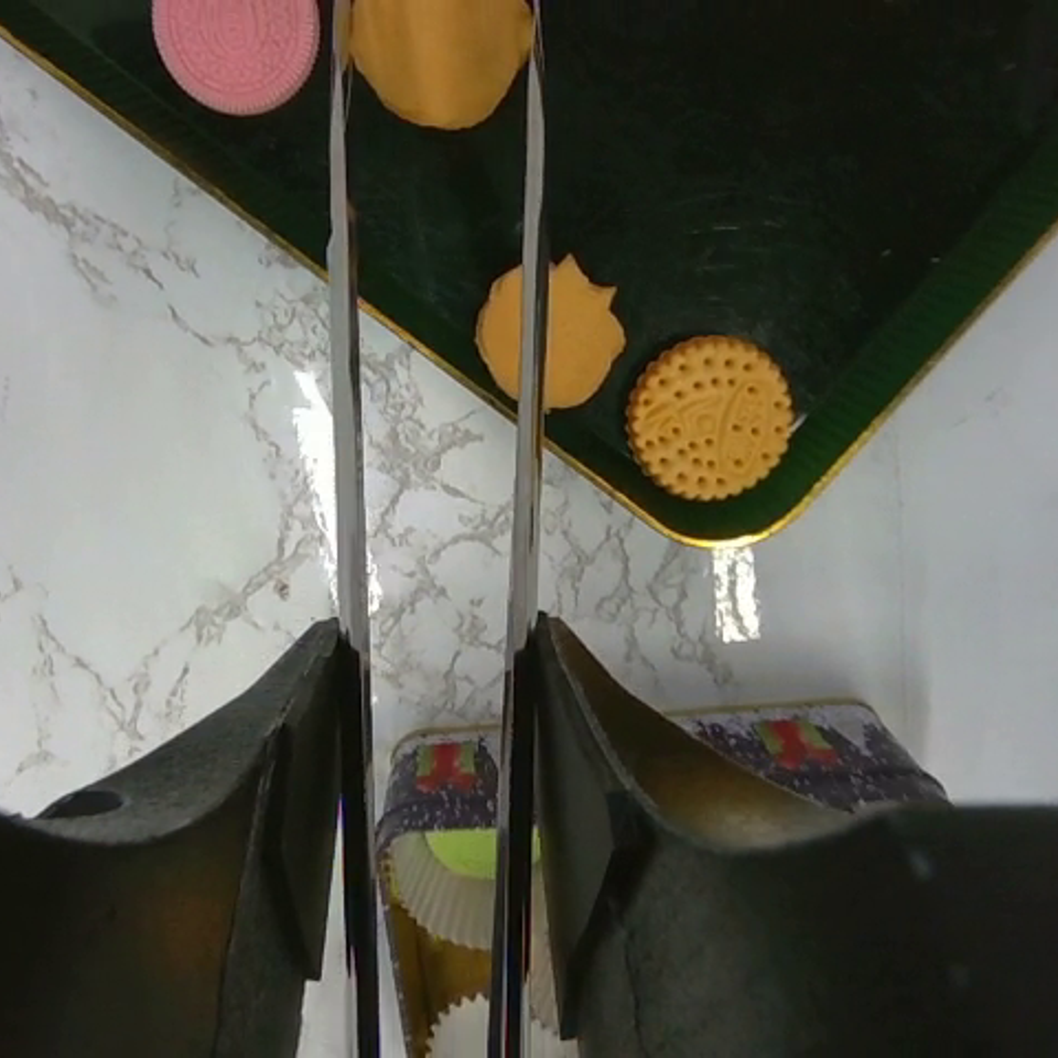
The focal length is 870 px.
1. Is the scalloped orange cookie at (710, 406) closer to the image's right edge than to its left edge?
yes
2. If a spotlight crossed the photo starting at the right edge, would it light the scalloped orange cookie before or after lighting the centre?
before
